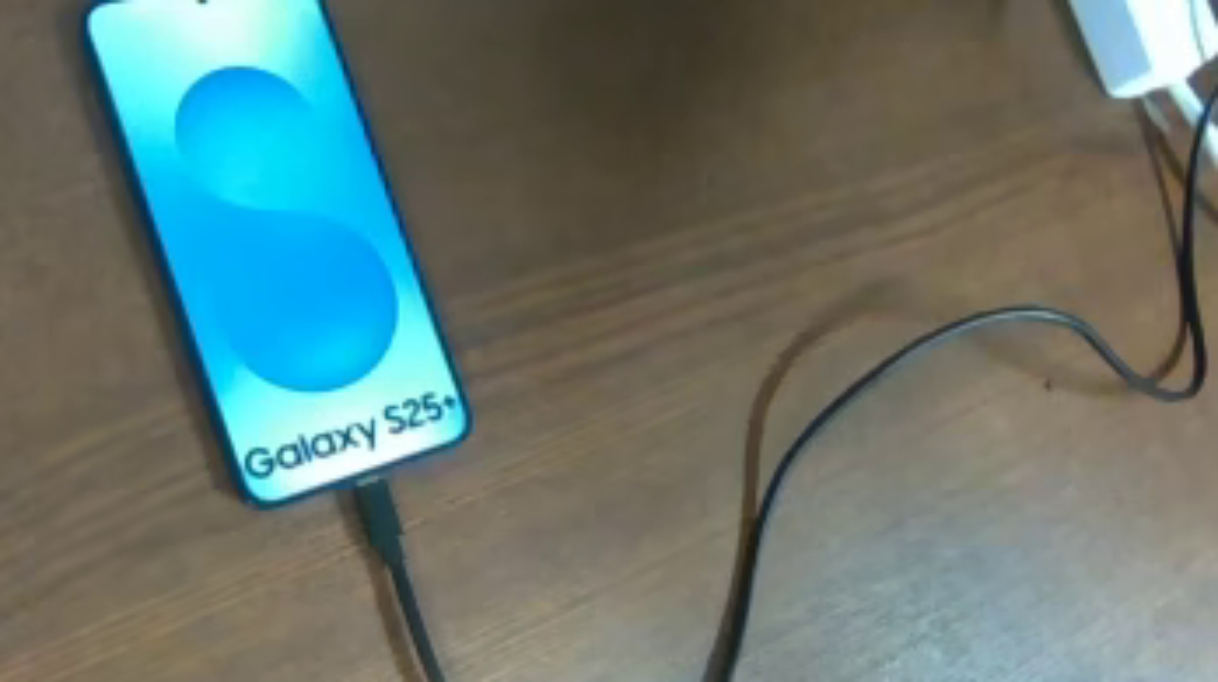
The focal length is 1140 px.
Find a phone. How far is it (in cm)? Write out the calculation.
Location: (316, 341)
Endpoints: (161, 264), (386, 187)
Size in the image = √((386 − 161)² + (264 − 187)²) = 238 px
Real size ≈ 7.4 cm
Depth = focal length × real size ÷ size in the image = 1140 × 7.4 ÷ 238 = 35.4 cm
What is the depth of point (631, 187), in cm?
40.5
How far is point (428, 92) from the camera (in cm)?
38.1
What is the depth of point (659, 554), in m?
0.384
